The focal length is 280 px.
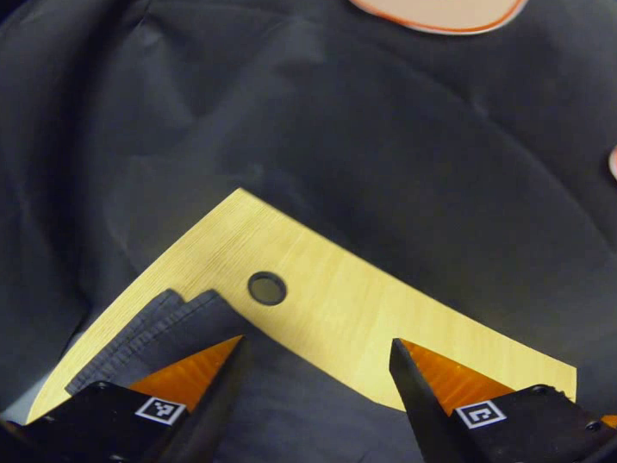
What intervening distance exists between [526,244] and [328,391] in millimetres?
391

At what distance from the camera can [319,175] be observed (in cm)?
49.1

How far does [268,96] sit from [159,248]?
1.747 feet

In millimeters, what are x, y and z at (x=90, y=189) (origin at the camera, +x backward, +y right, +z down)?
(-523, -548, -117)

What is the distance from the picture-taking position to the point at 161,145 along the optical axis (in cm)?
55.1

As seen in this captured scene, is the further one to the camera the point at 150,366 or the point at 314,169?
the point at 314,169

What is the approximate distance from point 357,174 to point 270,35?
31.1 centimetres

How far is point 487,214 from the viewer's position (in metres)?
0.36

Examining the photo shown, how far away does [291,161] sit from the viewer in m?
0.50

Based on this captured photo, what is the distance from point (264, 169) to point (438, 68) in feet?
1.27

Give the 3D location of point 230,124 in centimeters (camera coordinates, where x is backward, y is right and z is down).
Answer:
(-49.5, -15.7, -23.9)

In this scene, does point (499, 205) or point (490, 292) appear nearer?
point (499, 205)

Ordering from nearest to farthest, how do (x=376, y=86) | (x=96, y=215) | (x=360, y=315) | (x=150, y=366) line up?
(x=150, y=366) < (x=376, y=86) < (x=360, y=315) < (x=96, y=215)

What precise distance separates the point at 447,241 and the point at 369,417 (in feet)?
1.12

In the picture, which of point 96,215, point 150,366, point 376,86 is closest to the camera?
point 150,366

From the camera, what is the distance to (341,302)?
1.394ft

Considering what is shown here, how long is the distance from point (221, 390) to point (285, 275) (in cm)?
33.1

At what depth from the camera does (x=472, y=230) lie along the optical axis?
0.39 metres

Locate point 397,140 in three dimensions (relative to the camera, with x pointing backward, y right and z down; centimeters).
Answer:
(-37.1, 13.0, -15.3)

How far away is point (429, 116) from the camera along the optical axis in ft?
1.05

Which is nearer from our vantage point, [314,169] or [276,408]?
[276,408]

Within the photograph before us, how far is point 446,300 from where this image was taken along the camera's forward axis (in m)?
0.51

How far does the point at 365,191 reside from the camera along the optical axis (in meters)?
0.46
